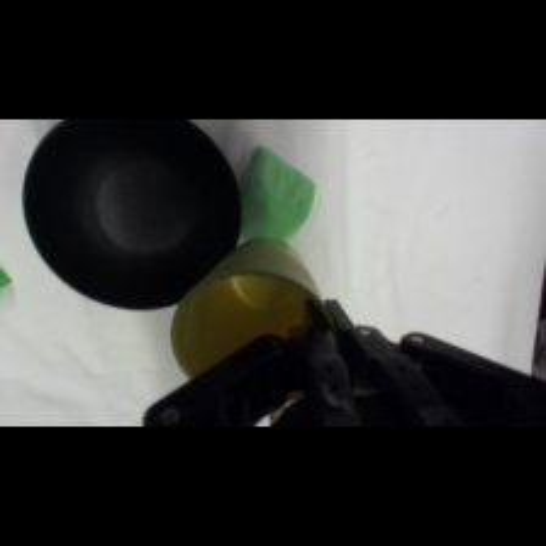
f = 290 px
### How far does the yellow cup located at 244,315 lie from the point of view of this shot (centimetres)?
The depth is 20.2 cm.

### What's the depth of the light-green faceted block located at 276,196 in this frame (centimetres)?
Roughly 29.9 cm.

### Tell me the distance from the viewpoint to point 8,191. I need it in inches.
About 10.8 in.

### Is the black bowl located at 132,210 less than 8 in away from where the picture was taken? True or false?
false

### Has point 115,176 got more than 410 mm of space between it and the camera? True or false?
false

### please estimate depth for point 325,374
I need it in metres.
I'd estimate 0.086 m.

